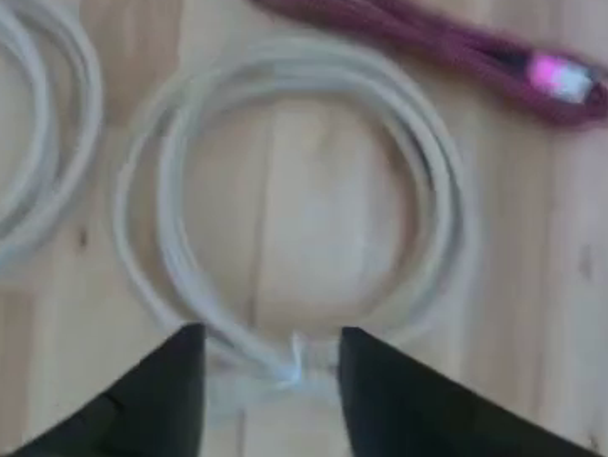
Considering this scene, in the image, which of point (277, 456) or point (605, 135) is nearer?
point (277, 456)

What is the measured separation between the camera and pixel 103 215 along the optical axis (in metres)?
0.230

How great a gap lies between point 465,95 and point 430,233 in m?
0.062

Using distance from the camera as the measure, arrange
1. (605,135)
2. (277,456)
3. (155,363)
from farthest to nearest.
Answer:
1. (605,135)
2. (277,456)
3. (155,363)

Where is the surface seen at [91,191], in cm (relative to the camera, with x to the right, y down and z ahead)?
(-9.3, -1.6, 23.0)

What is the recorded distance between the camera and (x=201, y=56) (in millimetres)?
241

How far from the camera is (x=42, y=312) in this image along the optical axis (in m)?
0.223

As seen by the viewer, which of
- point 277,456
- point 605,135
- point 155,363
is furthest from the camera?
point 605,135

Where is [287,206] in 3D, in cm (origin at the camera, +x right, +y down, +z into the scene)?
(-0.8, -0.9, 23.8)

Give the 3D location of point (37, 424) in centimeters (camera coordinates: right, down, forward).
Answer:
(-11.4, 8.4, 21.9)

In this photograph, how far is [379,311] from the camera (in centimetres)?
23.5

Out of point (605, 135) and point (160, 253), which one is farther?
point (605, 135)

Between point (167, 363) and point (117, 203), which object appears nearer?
point (167, 363)

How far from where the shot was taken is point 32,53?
0.220 meters

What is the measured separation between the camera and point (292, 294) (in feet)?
0.771

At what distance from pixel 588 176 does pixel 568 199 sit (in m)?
0.013

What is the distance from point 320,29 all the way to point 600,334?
0.174 metres

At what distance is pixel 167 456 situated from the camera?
0.218 feet

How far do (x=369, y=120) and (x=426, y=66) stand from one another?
3.5cm

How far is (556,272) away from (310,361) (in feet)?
0.360

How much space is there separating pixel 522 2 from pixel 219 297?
0.599 feet

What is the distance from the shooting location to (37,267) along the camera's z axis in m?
0.225

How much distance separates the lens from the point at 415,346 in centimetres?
23.9
